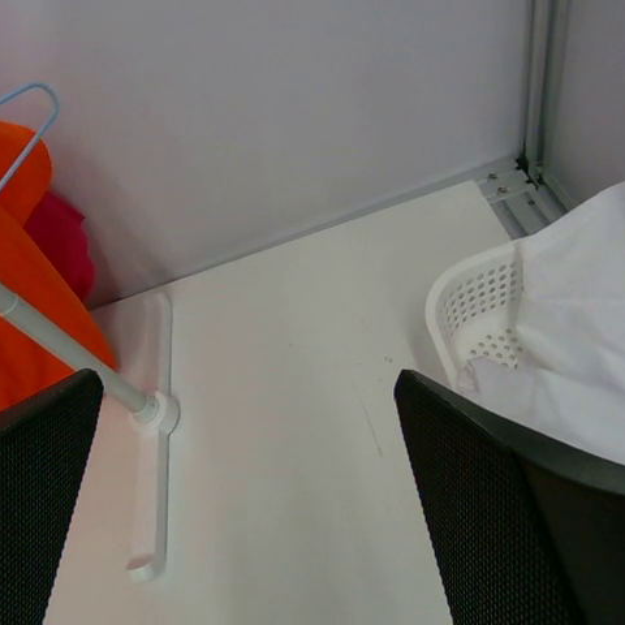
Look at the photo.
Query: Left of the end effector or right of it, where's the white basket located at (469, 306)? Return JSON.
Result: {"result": "right"}
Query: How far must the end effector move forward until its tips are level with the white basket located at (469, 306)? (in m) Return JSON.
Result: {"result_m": 0.258}
